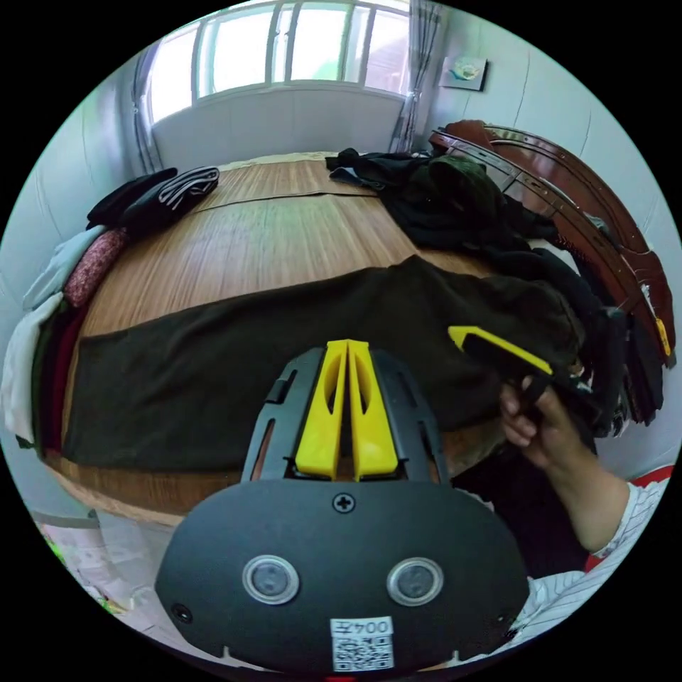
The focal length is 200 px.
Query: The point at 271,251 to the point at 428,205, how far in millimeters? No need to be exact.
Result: 520
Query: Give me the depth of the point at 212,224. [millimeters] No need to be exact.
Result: 450
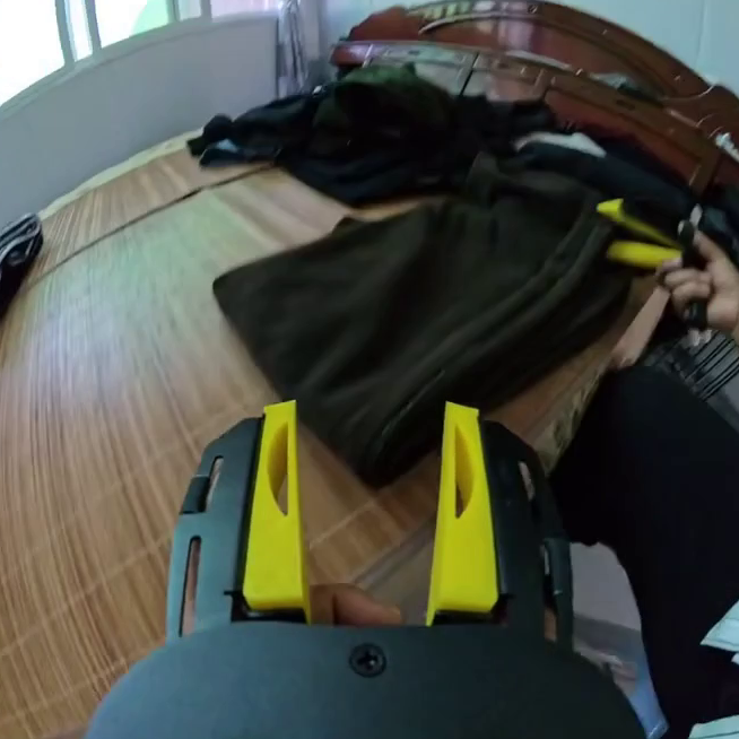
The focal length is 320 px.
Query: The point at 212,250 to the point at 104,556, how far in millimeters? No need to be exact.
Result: 444
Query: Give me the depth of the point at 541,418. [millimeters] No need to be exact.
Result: 285
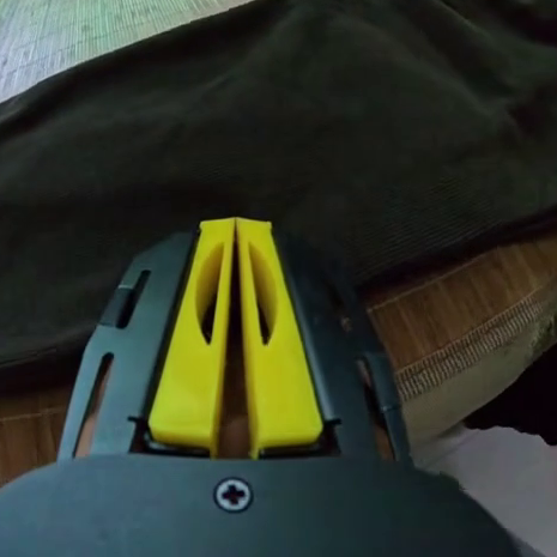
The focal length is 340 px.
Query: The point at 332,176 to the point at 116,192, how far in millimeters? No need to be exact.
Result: 132
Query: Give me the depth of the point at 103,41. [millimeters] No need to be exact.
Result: 267
